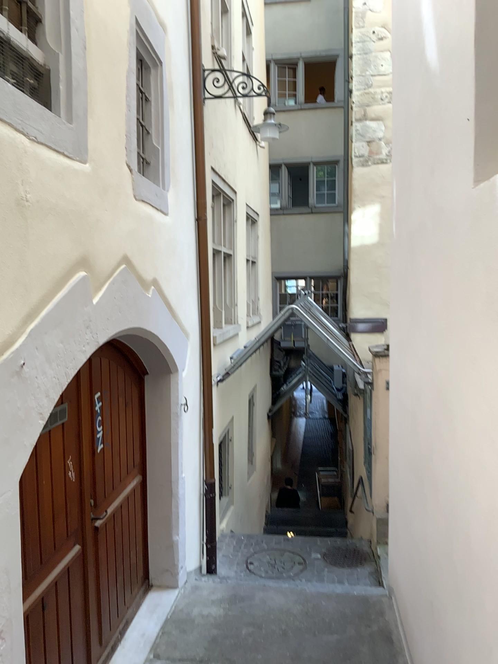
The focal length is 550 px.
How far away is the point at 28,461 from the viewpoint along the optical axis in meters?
2.48

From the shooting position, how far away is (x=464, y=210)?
7.23ft

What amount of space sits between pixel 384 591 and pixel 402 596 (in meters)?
0.82

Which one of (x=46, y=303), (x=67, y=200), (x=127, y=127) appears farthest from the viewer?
(x=127, y=127)

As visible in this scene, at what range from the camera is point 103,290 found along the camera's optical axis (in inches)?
111

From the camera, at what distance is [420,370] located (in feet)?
10.6

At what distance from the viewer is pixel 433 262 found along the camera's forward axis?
9.48ft

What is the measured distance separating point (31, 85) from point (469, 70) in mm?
1737

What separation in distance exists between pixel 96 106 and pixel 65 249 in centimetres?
82

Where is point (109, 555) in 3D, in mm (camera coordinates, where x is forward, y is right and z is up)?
(3654, -931, -1485)

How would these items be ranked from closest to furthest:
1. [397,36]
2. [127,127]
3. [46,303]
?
1. [46,303]
2. [127,127]
3. [397,36]

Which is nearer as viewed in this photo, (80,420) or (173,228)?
(80,420)

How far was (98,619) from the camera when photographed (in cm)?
347

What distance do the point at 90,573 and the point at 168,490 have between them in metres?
1.16

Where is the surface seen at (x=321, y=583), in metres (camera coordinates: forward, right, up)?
(4.67, 0.60, -2.14)

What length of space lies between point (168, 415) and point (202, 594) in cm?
148

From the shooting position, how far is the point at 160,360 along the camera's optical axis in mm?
4125

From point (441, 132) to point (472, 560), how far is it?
1.94 metres

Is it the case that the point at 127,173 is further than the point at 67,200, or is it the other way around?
the point at 127,173

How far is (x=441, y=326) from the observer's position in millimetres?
2709

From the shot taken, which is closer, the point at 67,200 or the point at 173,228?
the point at 67,200

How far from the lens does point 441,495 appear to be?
2.65 meters

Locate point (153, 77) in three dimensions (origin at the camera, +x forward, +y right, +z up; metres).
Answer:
(3.77, -0.66, 1.72)
